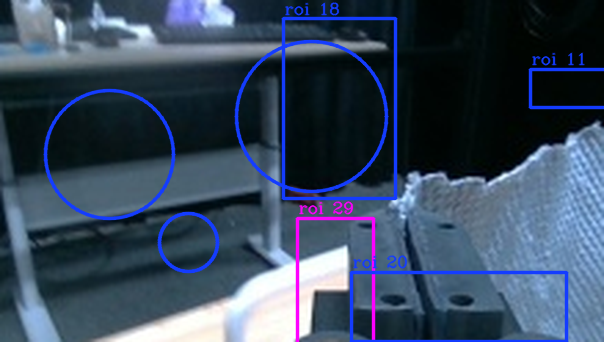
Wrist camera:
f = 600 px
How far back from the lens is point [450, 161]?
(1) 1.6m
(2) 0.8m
(1) 1.6m
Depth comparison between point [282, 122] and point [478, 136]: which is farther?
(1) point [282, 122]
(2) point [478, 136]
(1) point [282, 122]
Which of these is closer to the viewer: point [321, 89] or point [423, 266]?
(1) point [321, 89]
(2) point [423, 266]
(2) point [423, 266]
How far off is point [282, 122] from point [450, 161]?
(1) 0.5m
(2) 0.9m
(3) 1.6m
(2) 0.9m
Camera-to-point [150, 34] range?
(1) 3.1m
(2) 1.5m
(2) 1.5m
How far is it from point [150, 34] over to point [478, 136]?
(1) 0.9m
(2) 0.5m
(1) 0.9m
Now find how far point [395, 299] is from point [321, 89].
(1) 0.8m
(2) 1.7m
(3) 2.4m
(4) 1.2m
(3) 2.4m
